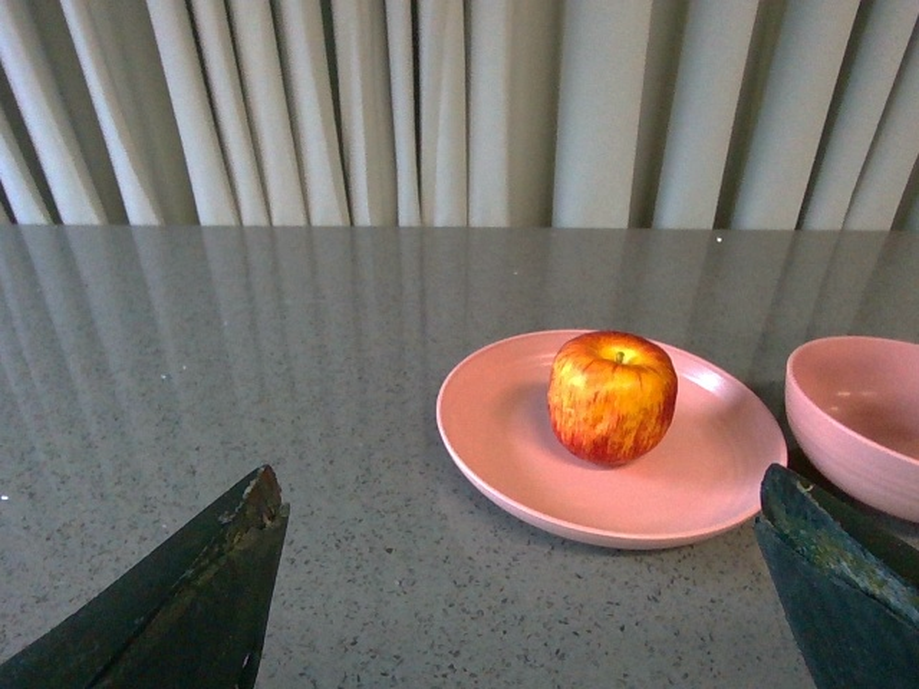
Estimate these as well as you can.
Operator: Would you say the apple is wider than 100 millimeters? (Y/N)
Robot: N.
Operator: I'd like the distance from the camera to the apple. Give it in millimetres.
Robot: 289
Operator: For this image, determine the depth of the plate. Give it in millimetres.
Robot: 339
